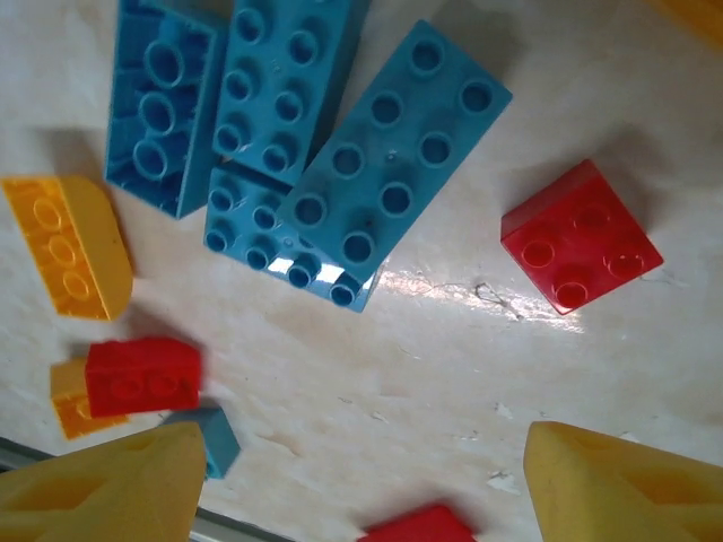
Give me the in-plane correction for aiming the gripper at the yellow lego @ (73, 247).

11.8 cm left, then 0.4 cm up

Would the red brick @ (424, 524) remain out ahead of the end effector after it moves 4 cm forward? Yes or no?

yes

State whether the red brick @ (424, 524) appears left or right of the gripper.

right

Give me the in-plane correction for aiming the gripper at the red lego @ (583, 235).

6.1 cm right, then 2.9 cm up

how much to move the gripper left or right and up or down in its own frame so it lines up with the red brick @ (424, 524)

3.0 cm right, then 13.0 cm down

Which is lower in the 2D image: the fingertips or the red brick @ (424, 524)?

the red brick @ (424, 524)

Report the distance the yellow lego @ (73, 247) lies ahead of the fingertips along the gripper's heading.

9.9 cm

